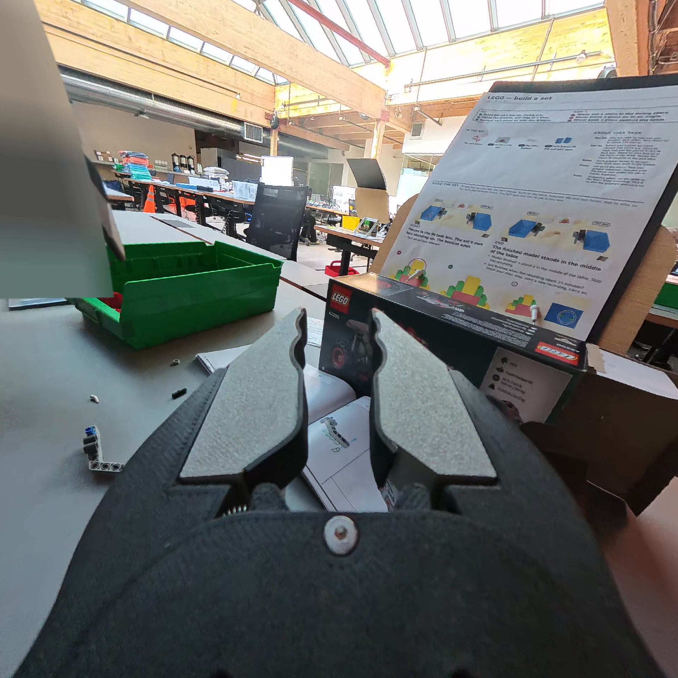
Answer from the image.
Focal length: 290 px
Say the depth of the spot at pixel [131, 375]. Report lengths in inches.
13.9 inches.
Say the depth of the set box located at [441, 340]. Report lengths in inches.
10.9 inches.
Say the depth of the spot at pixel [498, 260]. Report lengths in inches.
15.2 inches.
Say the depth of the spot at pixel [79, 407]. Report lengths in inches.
11.7 inches.
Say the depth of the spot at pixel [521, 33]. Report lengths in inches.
194.5 inches.
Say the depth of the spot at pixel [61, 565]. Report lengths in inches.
7.2 inches.
